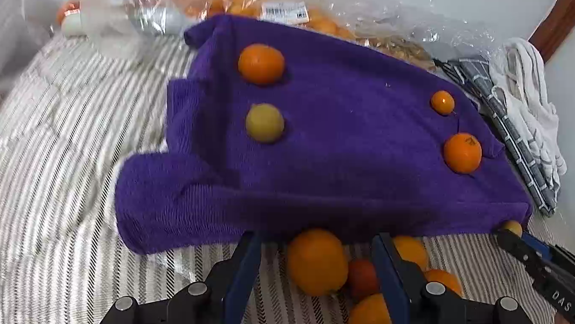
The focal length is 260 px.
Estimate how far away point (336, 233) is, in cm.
14.5
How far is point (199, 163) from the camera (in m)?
0.113
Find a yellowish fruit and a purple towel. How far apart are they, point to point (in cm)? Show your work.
Yellowish fruit: at (315, 257), depth: about 12.2 cm
Purple towel: at (358, 166), depth: about 20.1 cm
Offset across the image: about 5.5 cm
Depth offset = 20.1 - 12.2 = 7.9 cm
Straight-line distance = sqrt(offset across the image^2 + depth offset^2) = sqrt(5.5^2 + 7.9^2) = 9.6 cm
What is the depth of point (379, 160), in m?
0.215
